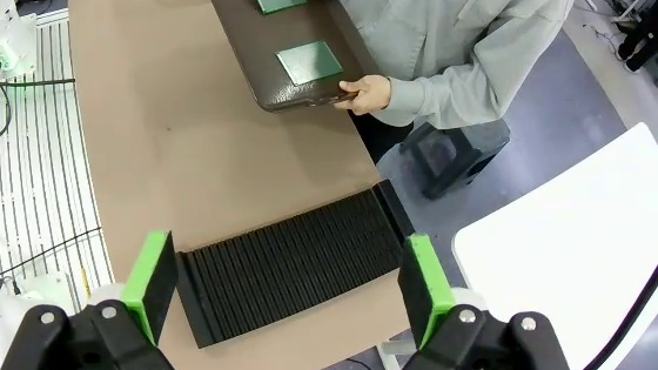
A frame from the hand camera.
Tell me the distance from the camera to the dark brown tray. Answer in a sentence.

Its depth is about 812 mm.

Does the width of the slotted black rack exceed 80 mm?

yes

how far the dark brown tray at pixel 256,34 from the slotted black rack at pixel 241,283
Tell me briefly.

476 mm

